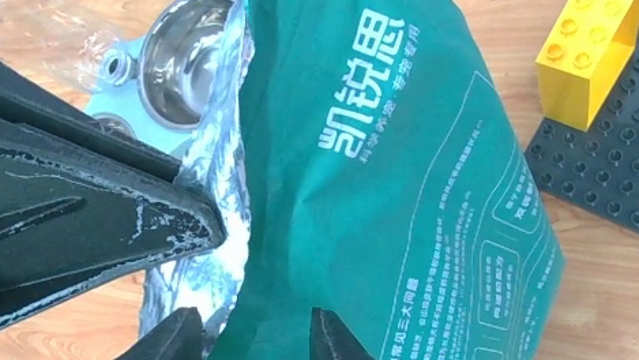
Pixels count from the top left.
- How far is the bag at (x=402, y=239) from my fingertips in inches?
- 2.3 inches
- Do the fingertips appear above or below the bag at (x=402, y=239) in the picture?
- below
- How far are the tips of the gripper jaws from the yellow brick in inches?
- 11.3 inches
